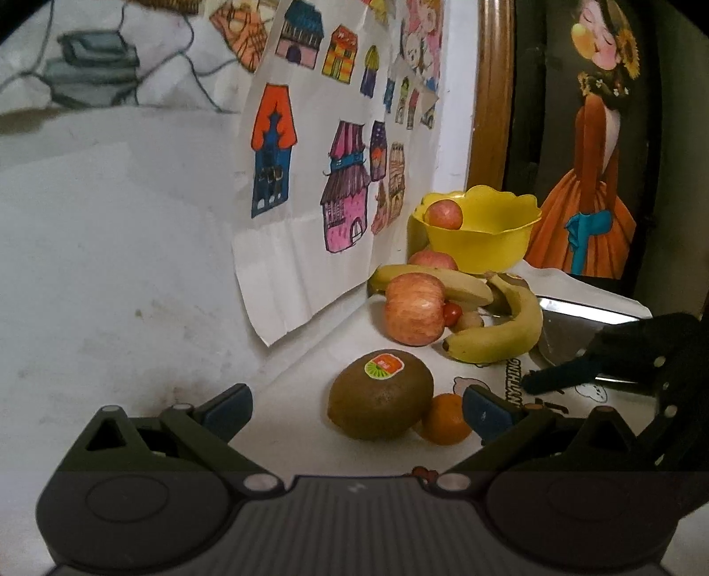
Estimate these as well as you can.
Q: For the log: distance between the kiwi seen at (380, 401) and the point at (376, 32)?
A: 30.6 cm
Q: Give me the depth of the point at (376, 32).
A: 22.2 cm
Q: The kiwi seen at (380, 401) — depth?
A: 17.1 cm
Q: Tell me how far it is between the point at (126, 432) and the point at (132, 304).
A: 6.8 cm
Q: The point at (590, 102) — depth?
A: 69.8 cm
